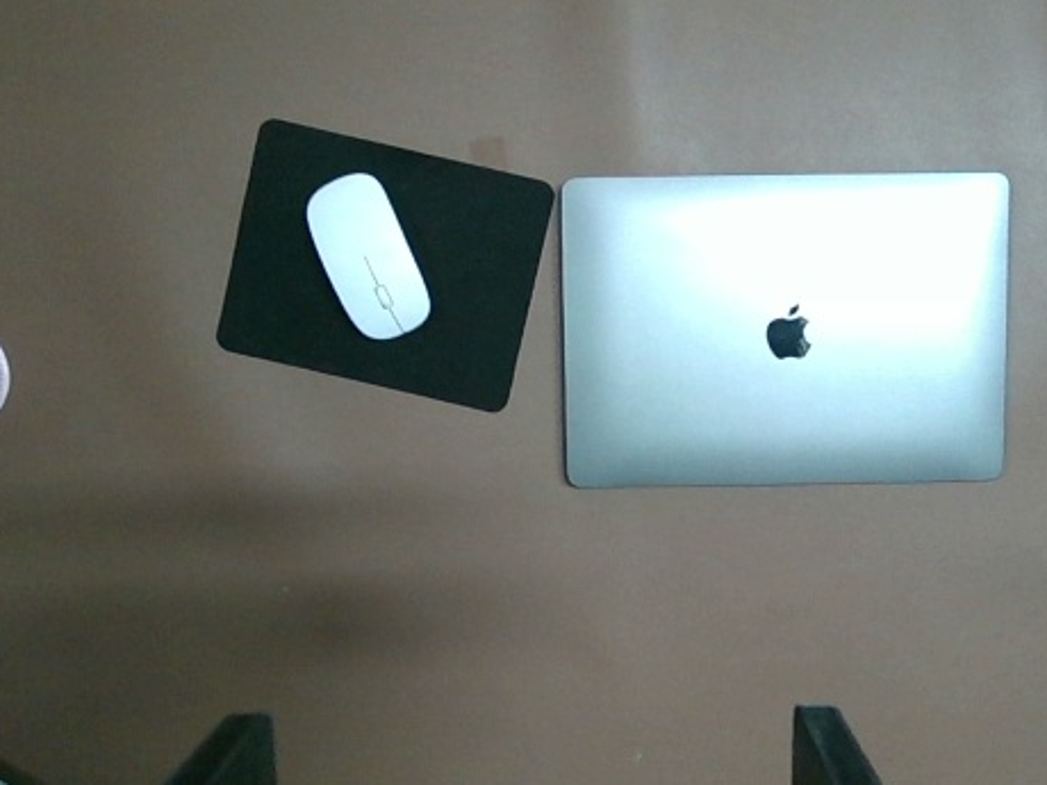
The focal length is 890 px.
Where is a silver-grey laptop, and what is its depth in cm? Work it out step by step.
Pixel: (772, 328)
Edge pixels: (565, 332), (1005, 326)
Size in pixels = √((1005 − 565)² + (332 − 326)²) = 440 px
True size ≈ 30.1 cm
Depth = focal length × true size ÷ size in pixels = 890 × 30.1 ÷ 440 = 60.9 cm
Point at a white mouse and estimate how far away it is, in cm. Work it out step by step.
Pixel: (356, 230)
Edge pixels: (333, 180), (399, 335)
Size in pixels = √((399 − 333)² + (335 − 180)²) = 168 px
True size ≈ 11.2 cm
Depth = focal length × true size ÷ size in pixels = 890 × 11.2 ÷ 168 = 59.3 cm
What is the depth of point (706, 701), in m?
0.630
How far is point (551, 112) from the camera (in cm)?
59.7
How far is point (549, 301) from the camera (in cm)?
60.7
